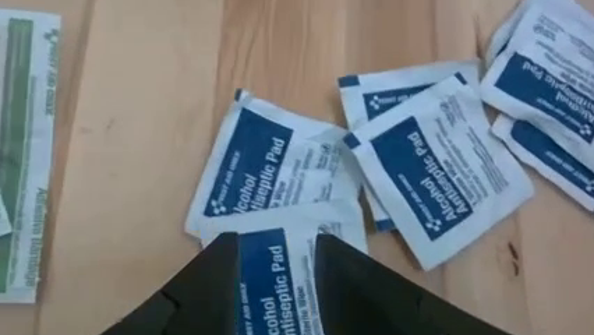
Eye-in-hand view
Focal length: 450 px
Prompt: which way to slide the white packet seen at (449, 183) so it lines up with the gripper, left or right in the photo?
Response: Left.

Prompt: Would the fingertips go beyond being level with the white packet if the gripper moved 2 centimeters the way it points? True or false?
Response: False.

